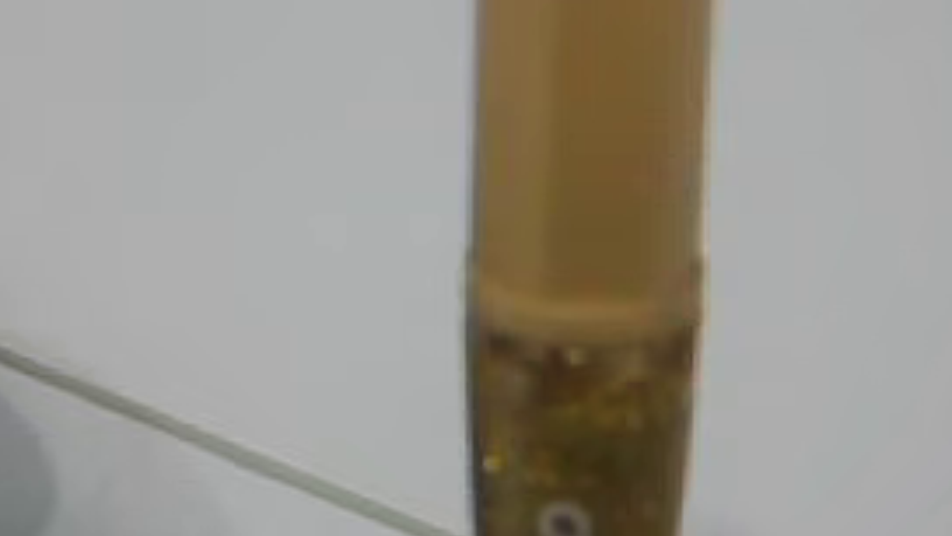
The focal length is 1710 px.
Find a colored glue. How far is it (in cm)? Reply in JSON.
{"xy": [589, 243], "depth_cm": 9.4}
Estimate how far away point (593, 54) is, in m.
0.09
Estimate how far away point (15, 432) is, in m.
0.38
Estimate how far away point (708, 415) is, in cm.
38.6
